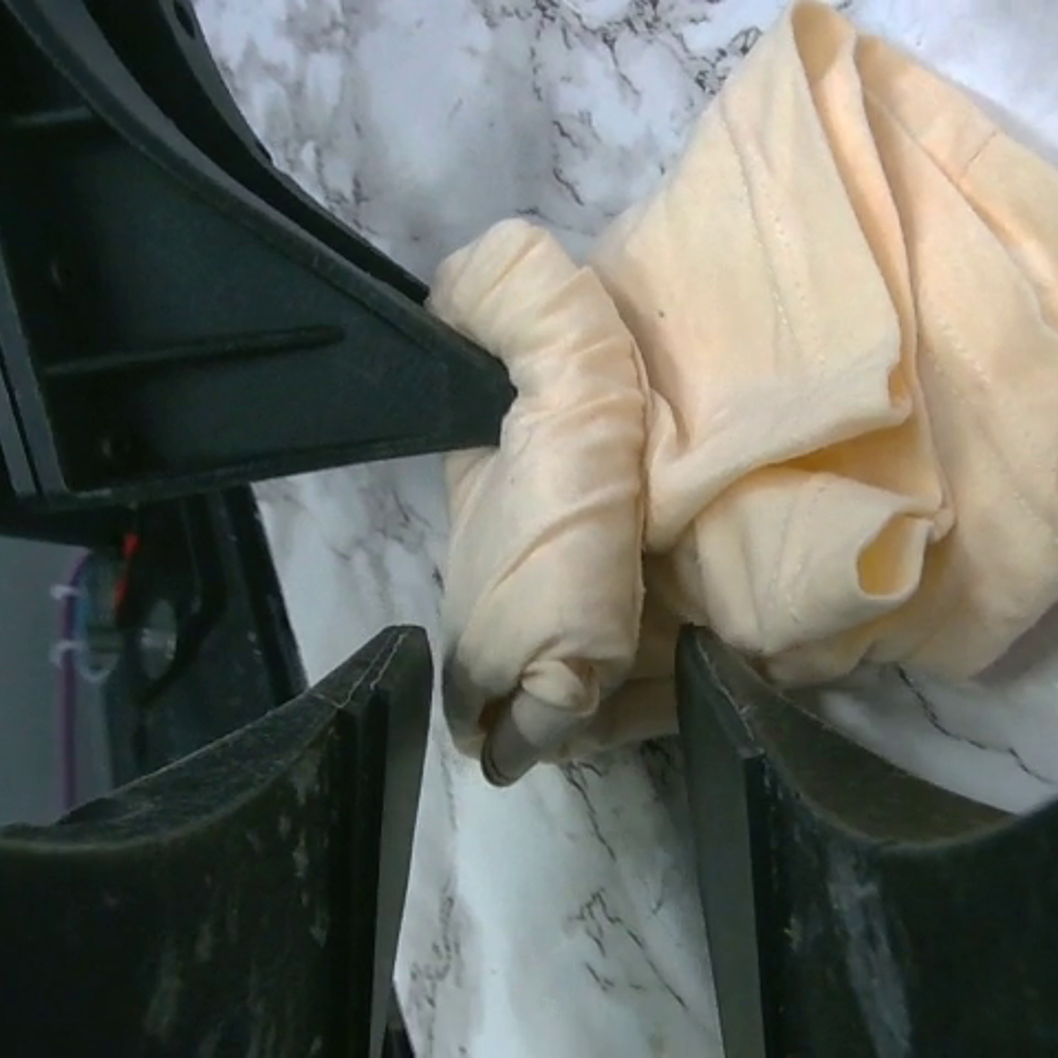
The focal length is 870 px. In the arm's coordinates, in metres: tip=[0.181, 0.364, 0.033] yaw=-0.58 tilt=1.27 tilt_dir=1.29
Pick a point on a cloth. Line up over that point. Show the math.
Cloth: pixel (882, 391)
Going straight down, the gripper lands at: (555, 648)
Gap right in the picture ~ 0.065 m
Gap up in the picture ~ 0.025 m
Picture right, in the arm's axes = (cos(yaw), sin(yaw)) = (cos(-0.58), sin(-0.58)) = (0.836, -0.548)
Picture up, in the arm's axes = (-sin(yaw), cos(yaw)) = (0.548, 0.836)
Move = gap right * picture right + gap up * picture up = 0.065 * (0.836, -0.548) + 0.025 * (0.548, 0.836) = (0.068, -0.015) m
New position = tip + move = (0.181, 0.364) + (0.068, -0.015) = (0.249, 0.349) m
Length of the move = sqrt(0.068**2 + (-0.015)**2) = 0.070 m
Lined up before the move (within 0.02 m)? 0.070 >= 0.02, so no
